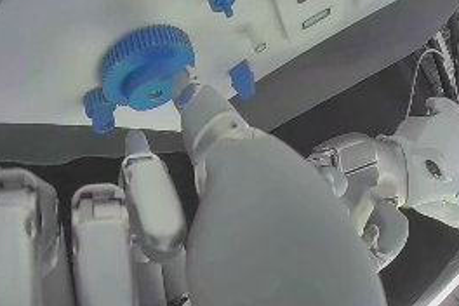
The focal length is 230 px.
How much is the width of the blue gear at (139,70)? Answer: About 5.7 centimetres across.
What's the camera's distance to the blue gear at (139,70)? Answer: Approximately 12.5 centimetres.
